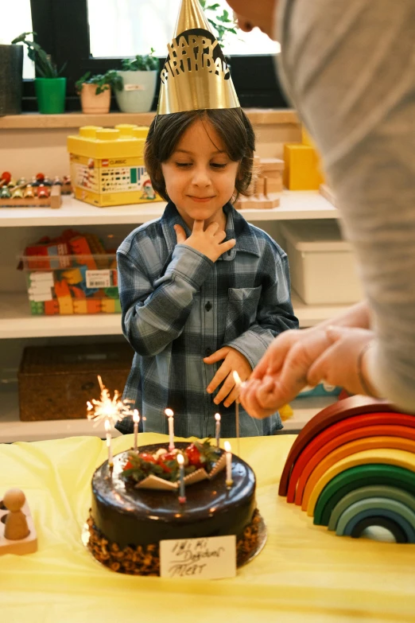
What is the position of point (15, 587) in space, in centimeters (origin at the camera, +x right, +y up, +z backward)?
(-26, -38, -102)

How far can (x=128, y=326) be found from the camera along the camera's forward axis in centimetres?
154

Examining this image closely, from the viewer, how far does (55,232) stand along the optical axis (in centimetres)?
277

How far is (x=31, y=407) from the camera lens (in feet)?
8.39

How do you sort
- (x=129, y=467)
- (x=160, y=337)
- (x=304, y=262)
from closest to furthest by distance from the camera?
(x=129, y=467) → (x=160, y=337) → (x=304, y=262)

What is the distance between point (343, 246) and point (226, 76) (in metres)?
1.08

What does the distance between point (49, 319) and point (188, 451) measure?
1424 mm

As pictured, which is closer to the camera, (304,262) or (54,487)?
(54,487)

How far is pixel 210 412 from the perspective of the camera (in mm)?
1616

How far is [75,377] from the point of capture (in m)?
2.56

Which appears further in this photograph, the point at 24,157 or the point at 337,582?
the point at 24,157

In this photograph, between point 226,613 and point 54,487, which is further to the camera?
point 54,487

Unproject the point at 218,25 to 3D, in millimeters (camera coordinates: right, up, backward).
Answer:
(39, 1041, -2715)

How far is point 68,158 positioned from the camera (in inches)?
111

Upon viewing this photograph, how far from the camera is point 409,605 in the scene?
0.97 meters

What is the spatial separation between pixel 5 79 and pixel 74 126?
0.28m

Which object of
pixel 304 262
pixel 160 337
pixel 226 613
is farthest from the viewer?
pixel 304 262

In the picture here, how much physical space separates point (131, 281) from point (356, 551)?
2.46 ft

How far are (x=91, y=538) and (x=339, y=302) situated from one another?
1.65m

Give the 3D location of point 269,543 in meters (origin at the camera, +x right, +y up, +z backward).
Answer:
(0.09, -0.35, -1.13)

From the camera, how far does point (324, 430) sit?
1.23 metres

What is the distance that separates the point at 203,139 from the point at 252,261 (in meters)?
0.30

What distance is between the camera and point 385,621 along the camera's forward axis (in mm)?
945
